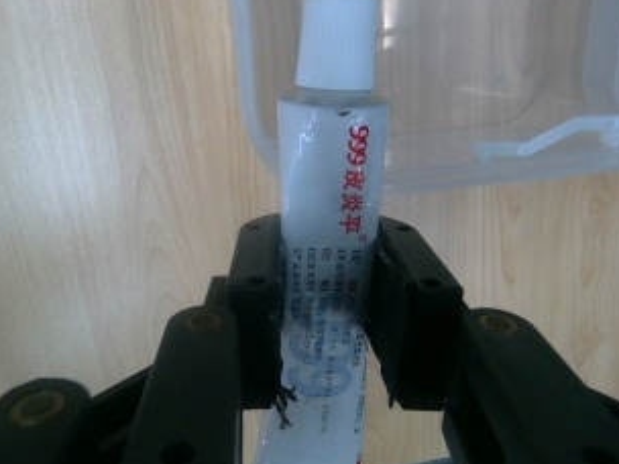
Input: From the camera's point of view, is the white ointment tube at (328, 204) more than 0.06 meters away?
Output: yes
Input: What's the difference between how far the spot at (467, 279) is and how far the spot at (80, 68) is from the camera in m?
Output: 0.087 meters
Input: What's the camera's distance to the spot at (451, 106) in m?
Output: 0.260 meters
